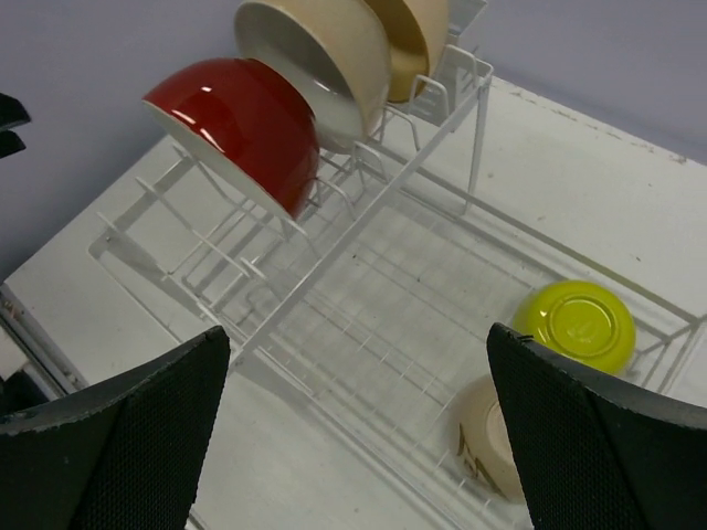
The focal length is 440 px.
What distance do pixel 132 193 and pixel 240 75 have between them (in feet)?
1.654

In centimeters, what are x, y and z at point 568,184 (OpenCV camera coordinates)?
(27.0, -11.4, 56.6)

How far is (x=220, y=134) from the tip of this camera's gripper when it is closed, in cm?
14.4

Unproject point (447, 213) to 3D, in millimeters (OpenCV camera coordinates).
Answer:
(111, -76, 566)

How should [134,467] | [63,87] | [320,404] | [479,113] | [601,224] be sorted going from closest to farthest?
1. [134,467]
2. [479,113]
3. [320,404]
4. [601,224]
5. [63,87]

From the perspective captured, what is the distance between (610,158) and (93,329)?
28.54 inches

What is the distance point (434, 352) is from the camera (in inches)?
19.53

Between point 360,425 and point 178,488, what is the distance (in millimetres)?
386

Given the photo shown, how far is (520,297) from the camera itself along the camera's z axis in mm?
509

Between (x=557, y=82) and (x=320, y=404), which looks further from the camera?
(x=557, y=82)

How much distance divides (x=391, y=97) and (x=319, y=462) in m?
0.369

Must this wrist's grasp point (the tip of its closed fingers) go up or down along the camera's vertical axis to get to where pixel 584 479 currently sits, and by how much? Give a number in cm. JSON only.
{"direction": "down", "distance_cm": 2.3}

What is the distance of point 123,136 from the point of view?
0.698 m

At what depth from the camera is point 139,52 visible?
650 millimetres

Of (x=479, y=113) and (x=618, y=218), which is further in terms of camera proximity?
(x=618, y=218)

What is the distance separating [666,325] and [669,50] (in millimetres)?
315

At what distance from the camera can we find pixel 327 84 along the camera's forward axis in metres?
0.323

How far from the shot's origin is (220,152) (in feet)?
0.757

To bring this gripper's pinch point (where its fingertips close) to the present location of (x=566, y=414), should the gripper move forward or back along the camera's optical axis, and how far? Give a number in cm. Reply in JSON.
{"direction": "back", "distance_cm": 5.7}

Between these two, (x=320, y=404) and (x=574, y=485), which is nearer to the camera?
(x=574, y=485)

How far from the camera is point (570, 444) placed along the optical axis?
91 millimetres

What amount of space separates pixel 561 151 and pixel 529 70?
0.143m

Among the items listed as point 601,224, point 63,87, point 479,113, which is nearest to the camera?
point 479,113

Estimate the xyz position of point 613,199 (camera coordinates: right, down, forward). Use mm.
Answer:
(320, -92, 548)

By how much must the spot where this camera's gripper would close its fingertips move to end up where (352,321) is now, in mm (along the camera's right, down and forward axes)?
(-10, 42, 376)

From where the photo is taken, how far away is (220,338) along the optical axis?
14.0cm

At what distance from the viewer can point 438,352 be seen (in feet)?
1.626
